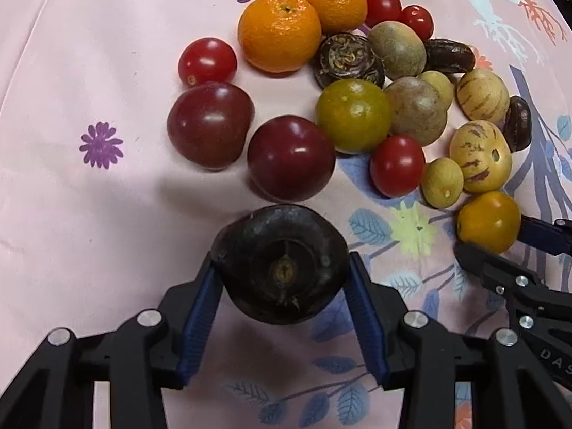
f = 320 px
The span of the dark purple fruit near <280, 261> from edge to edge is five centimetres.
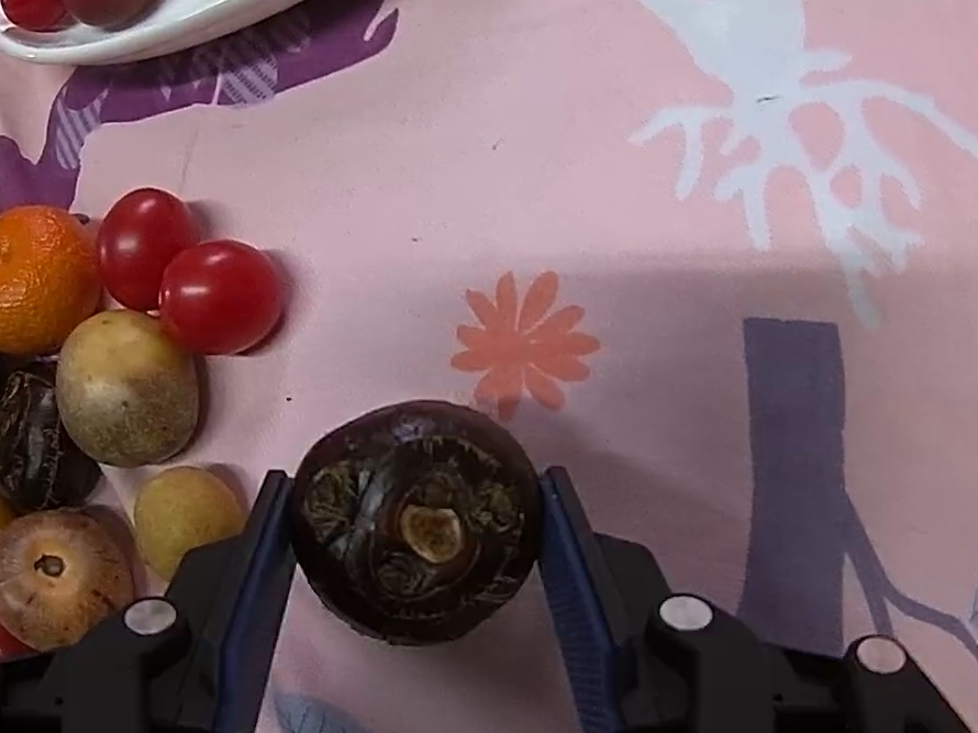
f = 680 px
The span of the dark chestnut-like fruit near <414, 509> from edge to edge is four centimetres.
